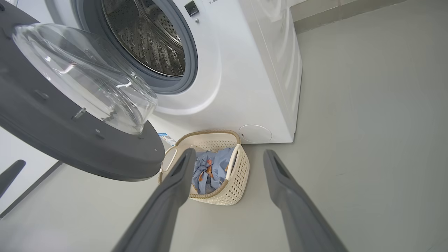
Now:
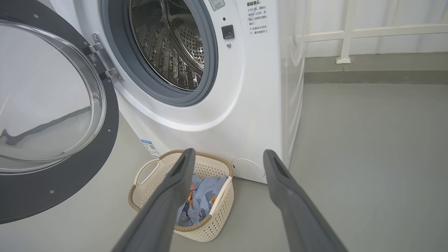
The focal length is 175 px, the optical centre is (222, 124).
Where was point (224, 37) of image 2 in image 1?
[191, 14]
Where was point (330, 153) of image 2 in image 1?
[337, 99]
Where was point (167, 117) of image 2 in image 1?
[171, 106]
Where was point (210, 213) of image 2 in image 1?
[227, 179]
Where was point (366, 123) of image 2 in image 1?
[373, 58]
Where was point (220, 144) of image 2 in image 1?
[223, 117]
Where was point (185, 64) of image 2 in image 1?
[175, 51]
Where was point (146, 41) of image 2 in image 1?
[132, 41]
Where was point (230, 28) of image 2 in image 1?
[192, 3]
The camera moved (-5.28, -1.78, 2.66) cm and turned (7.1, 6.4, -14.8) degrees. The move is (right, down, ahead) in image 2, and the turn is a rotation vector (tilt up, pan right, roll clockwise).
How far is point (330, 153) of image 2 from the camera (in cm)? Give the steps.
In image 1: (337, 99)
Lens distortion: small
Without the rotation = (337, 99) rotated by (-7.1, -6.4, 14.8) degrees = (311, 147)
Parallax in x = 311 − 330 = -19 px
Pixels from centre = 311 − 222 = 89 px
Depth = (focal length × move right − pixels from centre × move ahead) / parallax = (175 × (-5.28) − 89 × 2.66) / (-19) = (-924 − 236.74) / (-19) = -1160.74 / (-19) = 61.1 cm
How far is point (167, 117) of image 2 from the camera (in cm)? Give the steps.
In image 1: (171, 106)
Lens distortion: small
Without the rotation = (171, 106) rotated by (-7.1, -6.4, 14.8) degrees = (154, 112)
Parallax in x = 154 − 167 = -13 px
Pixels from centre = 154 − 222 = -68 px
Depth = (focal length × move right − pixels from centre × move ahead) / parallax = (175 × (-5.28) − (-68) × 2.66) / (-13) = (-924 − (-180.88)) / (-13) = -743.12 / (-13) = 57.2 cm
